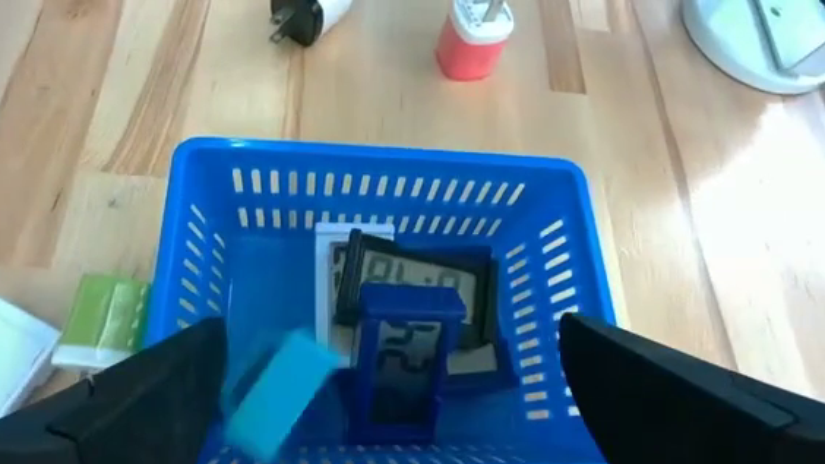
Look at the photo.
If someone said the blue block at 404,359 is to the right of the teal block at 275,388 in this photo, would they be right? Yes.
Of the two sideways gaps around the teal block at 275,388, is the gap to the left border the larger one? No.
